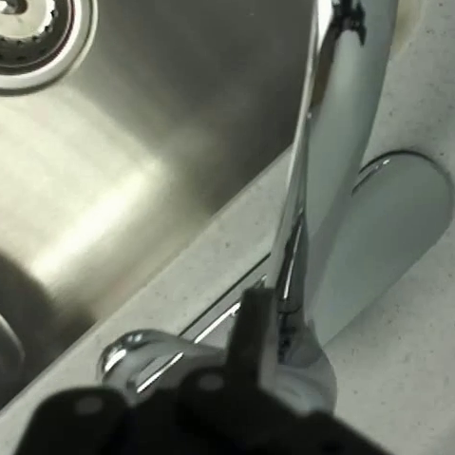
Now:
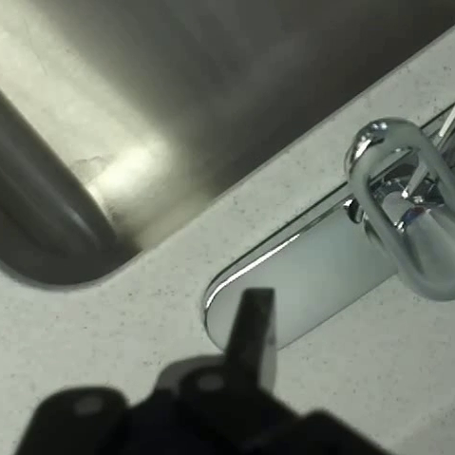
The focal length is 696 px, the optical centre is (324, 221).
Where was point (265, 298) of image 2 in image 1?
on the gripper
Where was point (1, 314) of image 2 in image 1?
out of view
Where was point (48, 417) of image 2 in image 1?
on the gripper
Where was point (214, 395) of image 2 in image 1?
on the gripper
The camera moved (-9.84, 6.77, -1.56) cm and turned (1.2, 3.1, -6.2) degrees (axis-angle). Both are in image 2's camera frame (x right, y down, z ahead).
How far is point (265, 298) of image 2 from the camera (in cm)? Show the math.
Same point in image 1: it moves with the camera, so can't triangulate
Estimated depth ≈ 15.2 cm
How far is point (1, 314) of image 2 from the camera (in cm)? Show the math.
Same point in image 1: out of view, so can't triangulate
Estimated depth ≈ 36.5 cm
